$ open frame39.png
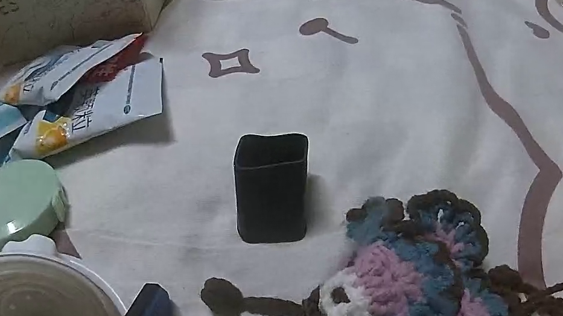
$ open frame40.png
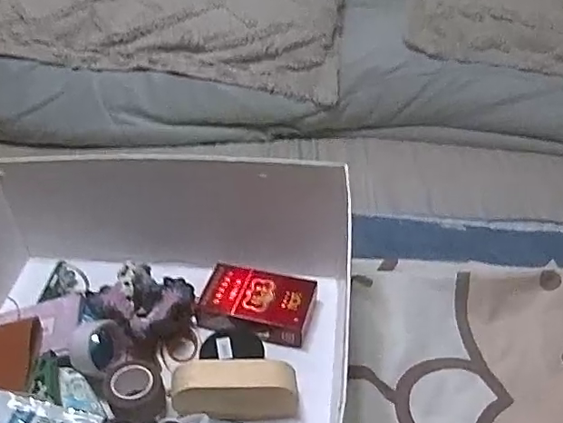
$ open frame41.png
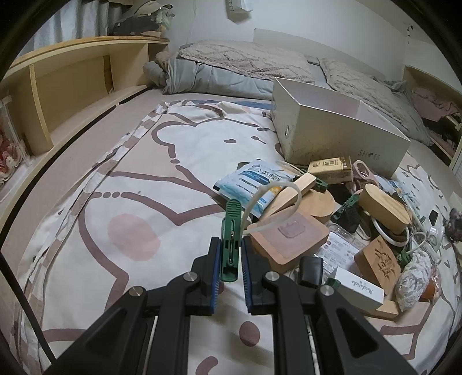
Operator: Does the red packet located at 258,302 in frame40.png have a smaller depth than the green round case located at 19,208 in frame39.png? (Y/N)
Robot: N
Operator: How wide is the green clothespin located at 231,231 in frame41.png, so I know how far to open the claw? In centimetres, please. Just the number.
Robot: 1.2
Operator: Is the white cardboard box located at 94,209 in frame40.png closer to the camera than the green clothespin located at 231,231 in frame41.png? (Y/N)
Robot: N
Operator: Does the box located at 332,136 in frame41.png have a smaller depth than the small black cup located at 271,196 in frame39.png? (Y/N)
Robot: N
